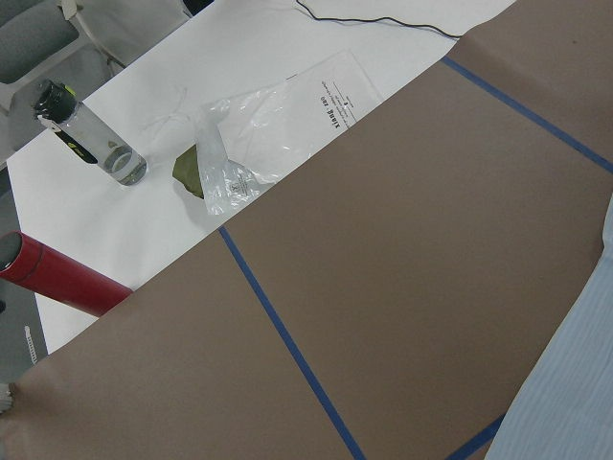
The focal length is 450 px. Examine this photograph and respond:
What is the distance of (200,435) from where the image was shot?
1.668ft

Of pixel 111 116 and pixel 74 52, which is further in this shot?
pixel 74 52

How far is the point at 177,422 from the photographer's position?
0.525m

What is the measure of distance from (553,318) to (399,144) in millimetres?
283

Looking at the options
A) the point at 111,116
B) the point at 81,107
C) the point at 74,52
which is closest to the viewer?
the point at 81,107

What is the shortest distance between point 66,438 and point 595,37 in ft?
2.788

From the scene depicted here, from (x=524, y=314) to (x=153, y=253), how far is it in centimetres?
60.5

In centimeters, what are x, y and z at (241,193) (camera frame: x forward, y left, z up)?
(75.0, 11.0, 6.7)

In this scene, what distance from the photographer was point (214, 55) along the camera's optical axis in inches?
39.59

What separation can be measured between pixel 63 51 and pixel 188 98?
1441 mm

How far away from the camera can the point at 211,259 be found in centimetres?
61.5

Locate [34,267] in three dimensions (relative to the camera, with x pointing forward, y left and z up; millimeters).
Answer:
(582, 356, -46)

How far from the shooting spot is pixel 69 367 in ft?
2.015

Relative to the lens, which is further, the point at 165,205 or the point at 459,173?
the point at 165,205

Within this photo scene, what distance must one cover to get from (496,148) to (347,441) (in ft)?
1.250

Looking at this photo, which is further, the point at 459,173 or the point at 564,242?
the point at 459,173

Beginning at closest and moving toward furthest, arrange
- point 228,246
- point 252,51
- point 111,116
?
1. point 228,246
2. point 252,51
3. point 111,116

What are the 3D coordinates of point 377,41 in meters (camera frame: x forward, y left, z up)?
(0.849, -0.135, 0.364)

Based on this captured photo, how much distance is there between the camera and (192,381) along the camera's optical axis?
0.542 metres

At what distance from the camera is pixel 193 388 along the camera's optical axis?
0.538 m

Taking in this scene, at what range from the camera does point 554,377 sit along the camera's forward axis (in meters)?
0.417

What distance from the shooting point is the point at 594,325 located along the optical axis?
1.394ft

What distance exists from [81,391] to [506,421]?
0.517m
